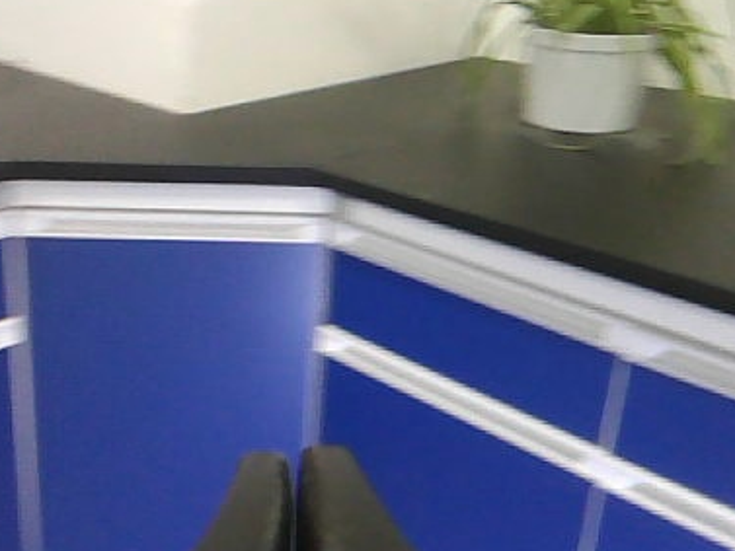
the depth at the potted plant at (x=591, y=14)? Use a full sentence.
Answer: The distance from the camera to the potted plant at (x=591, y=14) is 1.28 m.
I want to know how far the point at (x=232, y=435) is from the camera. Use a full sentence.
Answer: The estimated depth of the point at (x=232, y=435) from the camera is 1.27 m.
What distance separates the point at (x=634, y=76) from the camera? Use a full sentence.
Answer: The z-distance from the camera to the point at (x=634, y=76) is 1.29 m.
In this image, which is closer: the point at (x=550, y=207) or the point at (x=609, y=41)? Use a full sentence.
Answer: Between the point at (x=550, y=207) and the point at (x=609, y=41), the one more in the foreground is the point at (x=550, y=207).
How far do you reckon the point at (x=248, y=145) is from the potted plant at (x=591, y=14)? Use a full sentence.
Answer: The actual distance between the point at (x=248, y=145) and the potted plant at (x=591, y=14) is close to 0.48 m.
